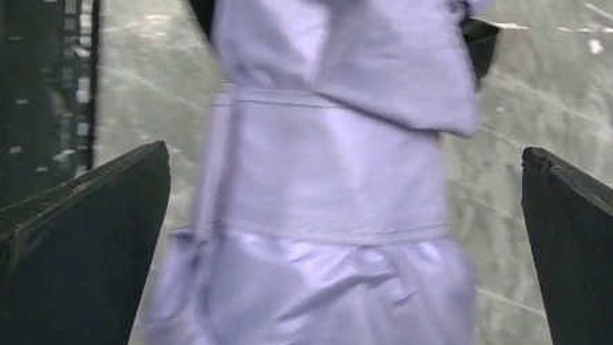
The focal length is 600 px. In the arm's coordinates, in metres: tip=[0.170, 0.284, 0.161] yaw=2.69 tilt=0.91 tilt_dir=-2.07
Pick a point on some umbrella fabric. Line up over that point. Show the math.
Umbrella fabric: at (311, 314)
Where the gripper would land: (341, 159)
Offset right in the image: about -0.006 m
Offset up in the image: about -0.026 m
Image right, in the arm's axes = (cos(yaw), sin(yaw)) = (cos(2.69), sin(2.69)) = (-0.900, 0.436)
Image up, in the arm's axes = (-sin(yaw), cos(yaw)) = (-0.436, -0.900)
Move = offset right * image right + offset up * image up = -0.006 * (-0.900, 0.436) + (-0.026) * (-0.436, -0.900) = (0.017, 0.021) m
Goal = tip + move = (0.170, 0.284) + (0.017, 0.021) = (0.187, 0.305) m
Distance to move = sqrt(0.017^2 + 0.021^2) = 0.027 m
Lined up before the move (within 0.02 m)? 0.027 >= 0.02, so no
